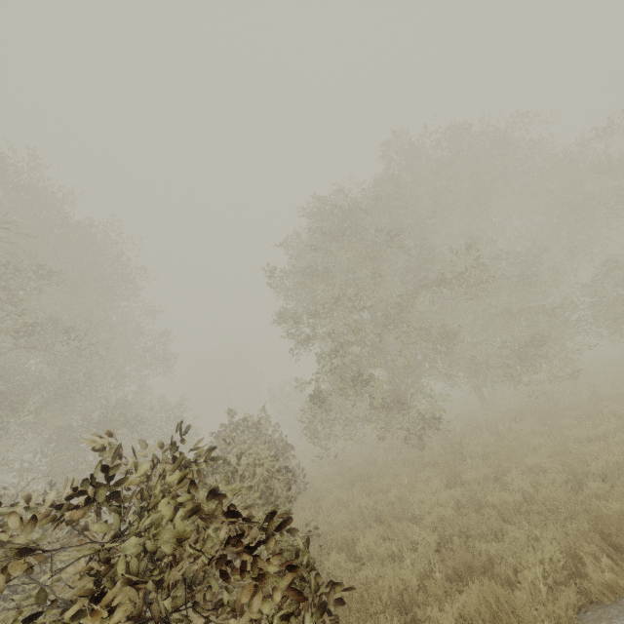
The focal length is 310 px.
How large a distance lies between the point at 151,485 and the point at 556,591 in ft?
18.2

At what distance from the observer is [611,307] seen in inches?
505

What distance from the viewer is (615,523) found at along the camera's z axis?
436 centimetres

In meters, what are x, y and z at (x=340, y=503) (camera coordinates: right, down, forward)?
(0.88, 5.87, 9.56)

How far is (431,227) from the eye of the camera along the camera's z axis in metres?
14.5

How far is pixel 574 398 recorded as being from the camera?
37.7 feet

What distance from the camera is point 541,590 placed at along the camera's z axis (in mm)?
4215

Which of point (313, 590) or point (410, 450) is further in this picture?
point (410, 450)

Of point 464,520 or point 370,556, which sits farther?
point 464,520

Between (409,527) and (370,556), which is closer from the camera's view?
(370,556)

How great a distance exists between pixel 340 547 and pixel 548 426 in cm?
803

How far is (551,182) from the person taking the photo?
15.8 meters

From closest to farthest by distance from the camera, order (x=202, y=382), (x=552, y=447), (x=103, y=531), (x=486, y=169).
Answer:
(x=103, y=531) < (x=552, y=447) < (x=486, y=169) < (x=202, y=382)

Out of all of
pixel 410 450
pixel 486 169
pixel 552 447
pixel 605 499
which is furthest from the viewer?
pixel 486 169

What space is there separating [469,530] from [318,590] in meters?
3.87

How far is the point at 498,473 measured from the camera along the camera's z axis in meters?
7.82

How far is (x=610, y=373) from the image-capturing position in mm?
14953

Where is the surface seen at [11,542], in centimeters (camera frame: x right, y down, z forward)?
(-225, 173, 234)

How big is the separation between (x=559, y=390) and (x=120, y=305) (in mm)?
26240

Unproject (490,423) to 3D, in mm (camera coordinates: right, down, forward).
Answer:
(6617, 4129, 11539)

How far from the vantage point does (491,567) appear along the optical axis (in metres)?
5.05

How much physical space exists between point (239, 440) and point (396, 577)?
791 cm
